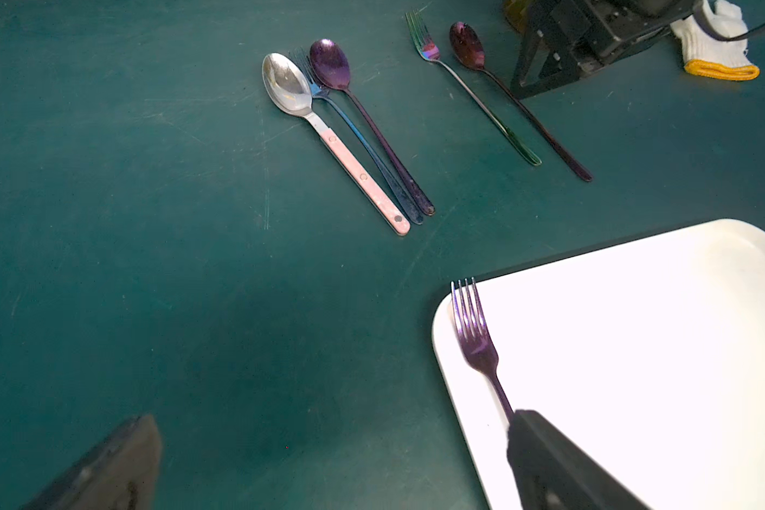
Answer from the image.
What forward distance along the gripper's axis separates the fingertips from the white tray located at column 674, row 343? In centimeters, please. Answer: about 12.9 centimeters
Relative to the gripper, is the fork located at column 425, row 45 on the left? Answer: no
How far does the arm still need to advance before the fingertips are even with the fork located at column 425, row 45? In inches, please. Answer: about 14.5 inches
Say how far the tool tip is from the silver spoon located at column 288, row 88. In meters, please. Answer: about 0.288 meters
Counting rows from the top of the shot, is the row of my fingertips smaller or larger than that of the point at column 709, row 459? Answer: smaller
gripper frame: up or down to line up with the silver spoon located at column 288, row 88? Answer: up
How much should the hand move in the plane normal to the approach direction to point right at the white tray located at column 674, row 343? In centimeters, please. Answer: 24.5 centimeters to the right, then 11.2 centimeters down
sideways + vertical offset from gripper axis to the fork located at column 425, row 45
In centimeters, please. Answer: 10.1 centimeters to the right, then 5.5 centimeters up
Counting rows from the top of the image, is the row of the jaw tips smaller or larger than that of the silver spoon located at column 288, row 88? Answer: larger
